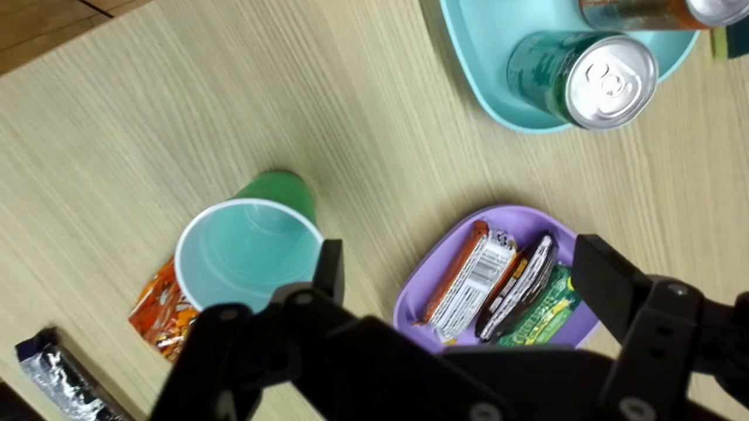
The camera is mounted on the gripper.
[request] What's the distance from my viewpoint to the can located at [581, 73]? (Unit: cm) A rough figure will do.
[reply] 25
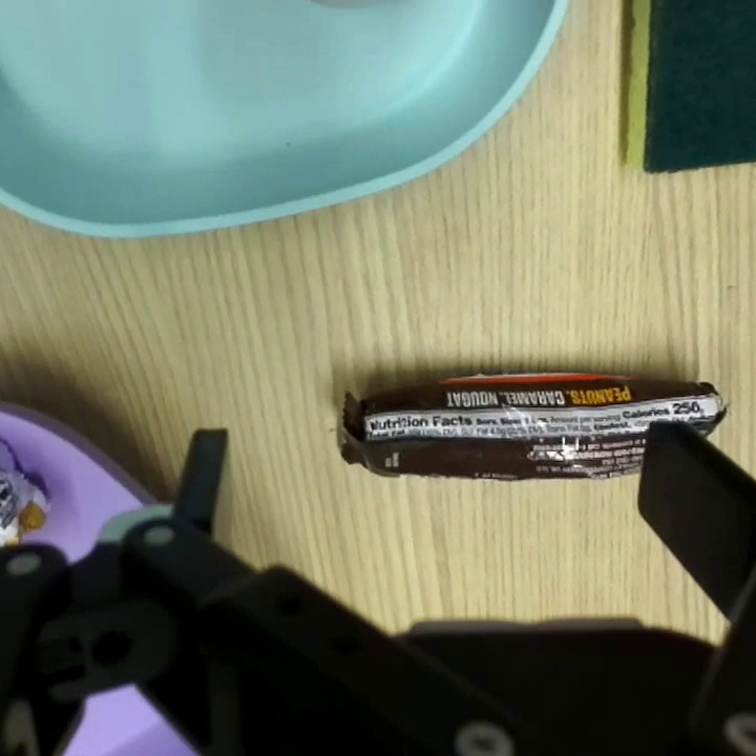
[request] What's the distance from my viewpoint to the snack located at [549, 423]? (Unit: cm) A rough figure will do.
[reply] 25
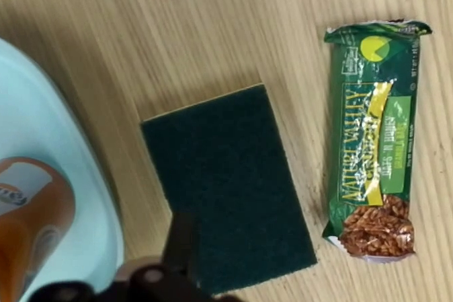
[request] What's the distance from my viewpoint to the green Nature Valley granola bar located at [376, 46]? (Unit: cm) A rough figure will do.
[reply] 25
